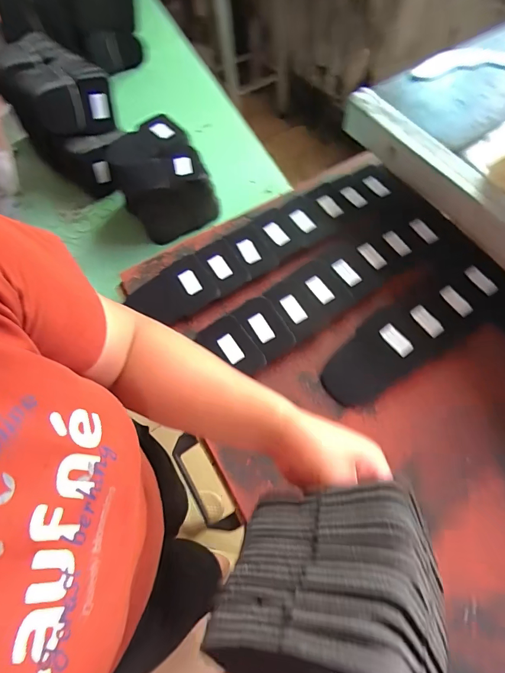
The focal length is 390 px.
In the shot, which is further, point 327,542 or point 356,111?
point 356,111

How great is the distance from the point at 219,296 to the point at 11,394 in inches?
14.97

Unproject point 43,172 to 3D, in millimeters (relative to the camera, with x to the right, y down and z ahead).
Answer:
(-477, -373, 886)

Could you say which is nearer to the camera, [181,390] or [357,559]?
[357,559]

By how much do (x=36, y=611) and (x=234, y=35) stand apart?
208.7 centimetres

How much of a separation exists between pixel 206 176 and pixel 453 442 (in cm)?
55.2

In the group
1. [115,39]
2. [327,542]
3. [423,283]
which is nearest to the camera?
[327,542]

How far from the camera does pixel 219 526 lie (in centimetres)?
48.8

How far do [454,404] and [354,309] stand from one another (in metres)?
0.18

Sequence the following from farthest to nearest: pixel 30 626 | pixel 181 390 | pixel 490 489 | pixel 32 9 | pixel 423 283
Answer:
1. pixel 32 9
2. pixel 423 283
3. pixel 490 489
4. pixel 181 390
5. pixel 30 626

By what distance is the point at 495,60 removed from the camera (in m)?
0.60

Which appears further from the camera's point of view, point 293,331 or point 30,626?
point 293,331

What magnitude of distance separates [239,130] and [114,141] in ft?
0.95

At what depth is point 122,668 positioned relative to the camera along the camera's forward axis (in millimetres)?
466

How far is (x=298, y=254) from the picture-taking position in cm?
61.2

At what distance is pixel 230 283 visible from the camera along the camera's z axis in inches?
23.31

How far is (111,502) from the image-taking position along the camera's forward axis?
0.917ft

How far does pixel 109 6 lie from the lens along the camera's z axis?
0.84 meters

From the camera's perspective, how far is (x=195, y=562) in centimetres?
71.7

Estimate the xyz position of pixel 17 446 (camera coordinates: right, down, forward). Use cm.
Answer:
(-13.9, 6.5, 23.0)

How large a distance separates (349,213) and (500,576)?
0.52 m

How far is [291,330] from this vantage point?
0.55 metres

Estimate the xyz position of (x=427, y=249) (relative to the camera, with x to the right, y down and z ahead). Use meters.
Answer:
(0.273, -0.136, 0.606)
